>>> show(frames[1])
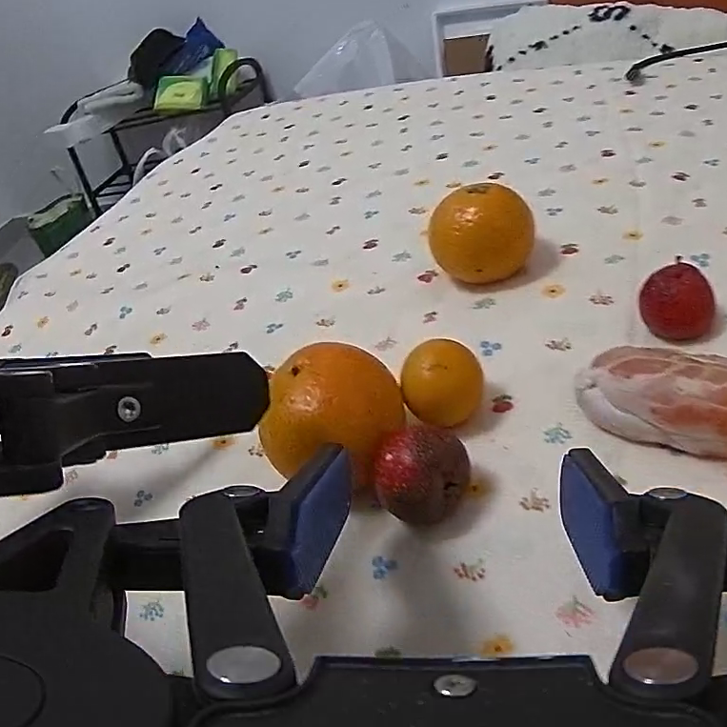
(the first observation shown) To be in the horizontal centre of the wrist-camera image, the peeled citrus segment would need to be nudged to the left.
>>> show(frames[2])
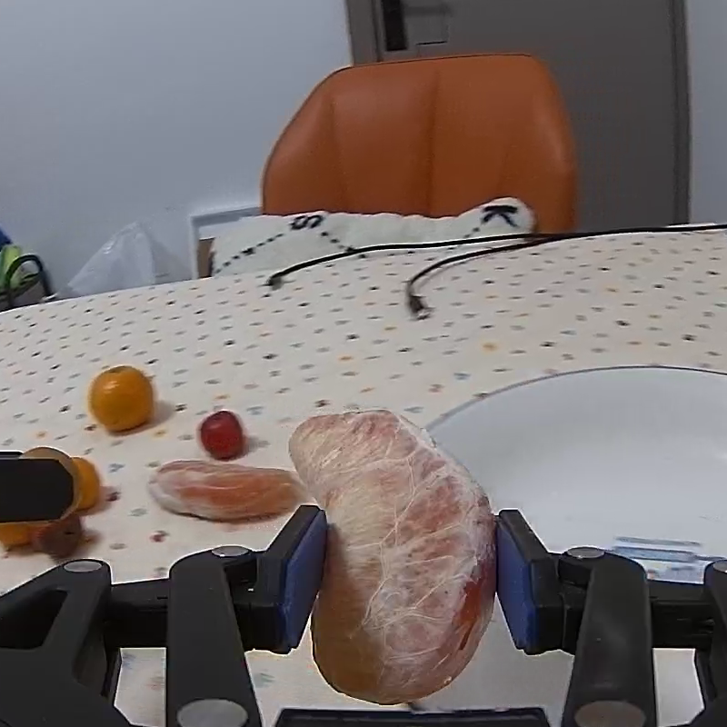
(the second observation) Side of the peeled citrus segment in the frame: left.
